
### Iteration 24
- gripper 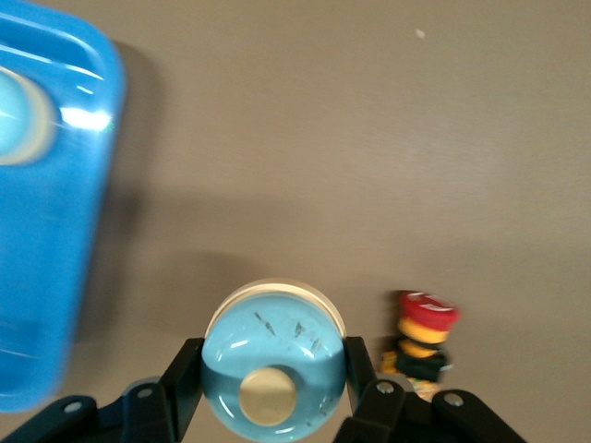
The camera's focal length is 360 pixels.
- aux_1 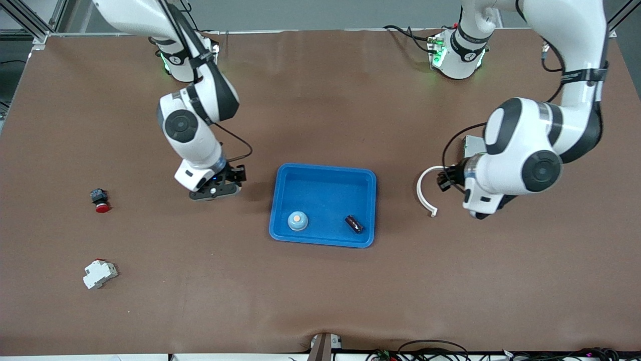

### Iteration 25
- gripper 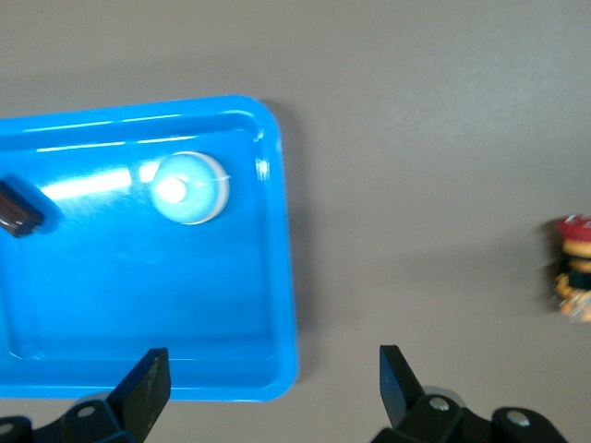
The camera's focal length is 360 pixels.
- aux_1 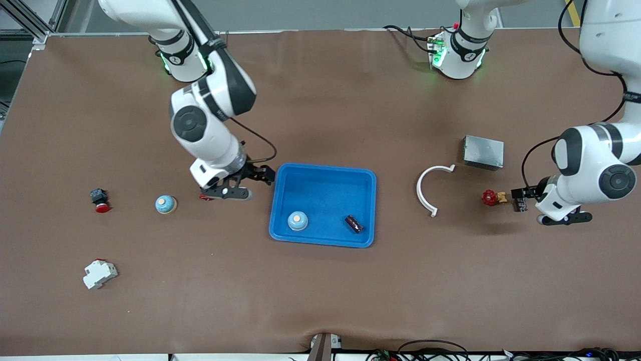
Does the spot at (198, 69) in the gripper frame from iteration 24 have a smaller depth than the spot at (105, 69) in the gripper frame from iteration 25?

yes

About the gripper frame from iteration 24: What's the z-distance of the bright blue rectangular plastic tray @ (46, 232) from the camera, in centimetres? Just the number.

25.5

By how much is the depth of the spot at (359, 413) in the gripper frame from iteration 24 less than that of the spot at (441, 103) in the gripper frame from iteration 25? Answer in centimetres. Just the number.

19.2

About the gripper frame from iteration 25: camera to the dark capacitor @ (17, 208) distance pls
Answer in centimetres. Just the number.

32.5

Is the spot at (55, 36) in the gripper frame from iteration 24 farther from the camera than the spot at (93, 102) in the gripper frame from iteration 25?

no

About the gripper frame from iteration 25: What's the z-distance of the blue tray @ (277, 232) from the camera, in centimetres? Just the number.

28.9

